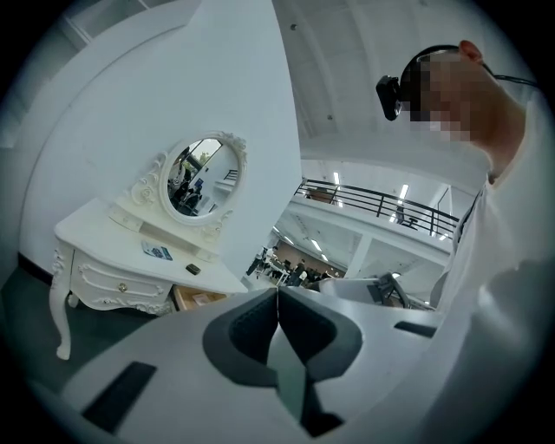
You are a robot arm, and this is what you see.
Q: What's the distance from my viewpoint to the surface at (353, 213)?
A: 2.765 meters
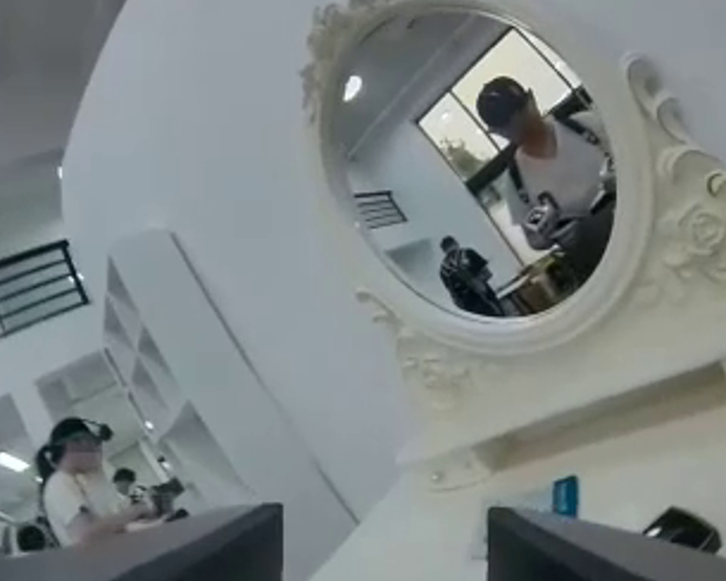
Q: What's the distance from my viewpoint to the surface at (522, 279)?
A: 0.566 meters
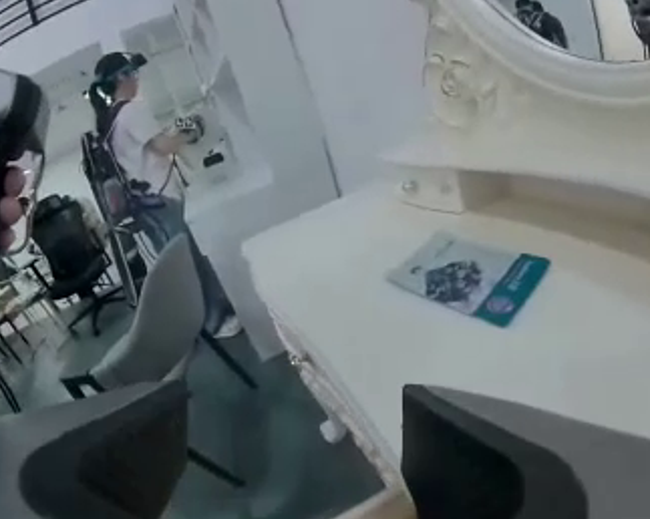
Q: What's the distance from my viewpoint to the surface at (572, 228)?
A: 0.330 meters
